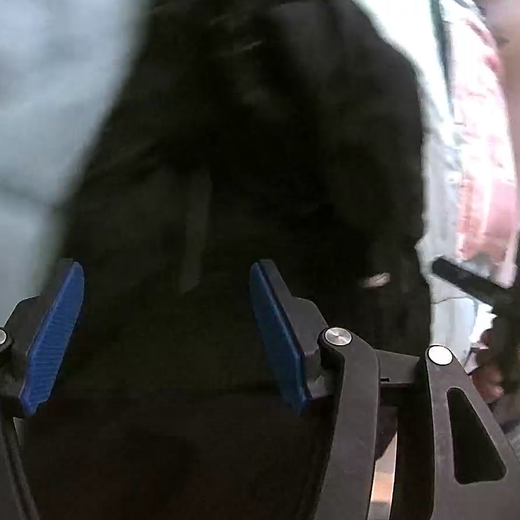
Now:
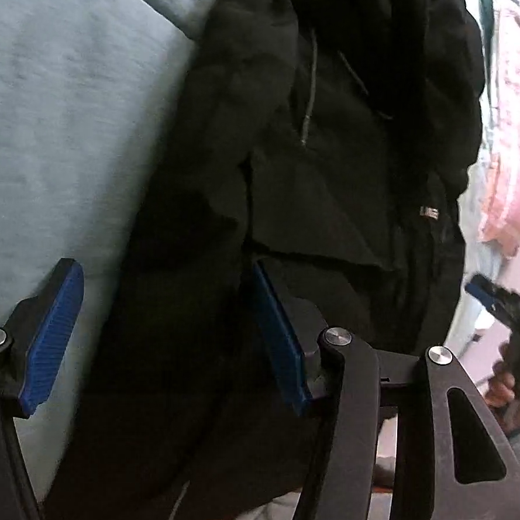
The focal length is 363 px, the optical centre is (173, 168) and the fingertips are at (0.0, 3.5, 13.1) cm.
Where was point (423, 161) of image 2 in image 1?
[363, 232]
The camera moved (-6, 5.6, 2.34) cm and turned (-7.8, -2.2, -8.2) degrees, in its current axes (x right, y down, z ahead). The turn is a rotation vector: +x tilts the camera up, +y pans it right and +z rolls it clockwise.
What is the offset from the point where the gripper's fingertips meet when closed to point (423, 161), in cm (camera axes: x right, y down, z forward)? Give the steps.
In image 1: (363, 232)
Lens distortion: too large to triangulate
Estimated depth ~ 26.2 cm
Right of the camera ~ 21.9 cm
Down from the camera ~ -0.6 cm
Offset = (right, down, depth) - fingertips = (21.9, -0.6, 26.2) - (0.0, 3.5, 13.1) = (21.9, -4.1, 13.1) cm
Between the fingers? no
